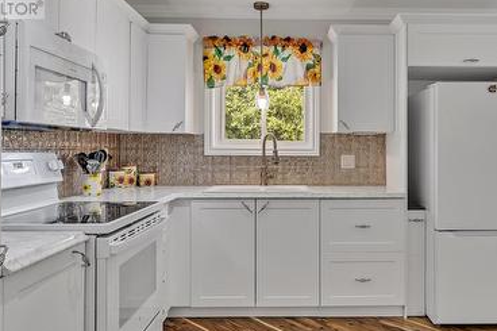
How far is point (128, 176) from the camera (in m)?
3.441
